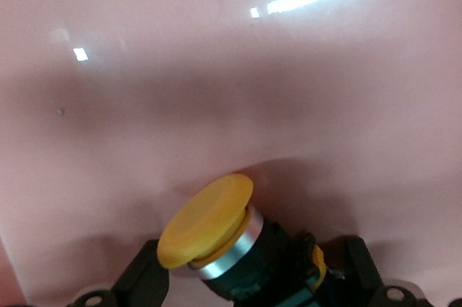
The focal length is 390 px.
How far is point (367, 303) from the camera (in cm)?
11.5
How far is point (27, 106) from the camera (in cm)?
14.5
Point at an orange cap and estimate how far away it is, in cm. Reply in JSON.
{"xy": [210, 220], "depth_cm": 12.4}
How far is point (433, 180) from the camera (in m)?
0.146
